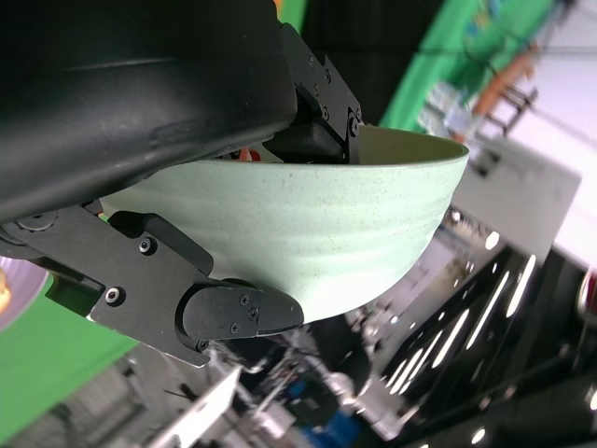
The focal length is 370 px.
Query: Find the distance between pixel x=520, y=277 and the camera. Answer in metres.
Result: 4.604
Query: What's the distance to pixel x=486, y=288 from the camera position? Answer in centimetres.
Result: 487.3
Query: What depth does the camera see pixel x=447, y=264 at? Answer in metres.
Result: 5.158
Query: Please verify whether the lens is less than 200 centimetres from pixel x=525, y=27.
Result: Yes.
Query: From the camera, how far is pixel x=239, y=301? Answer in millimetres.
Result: 114
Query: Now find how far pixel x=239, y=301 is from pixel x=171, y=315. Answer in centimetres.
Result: 2.3
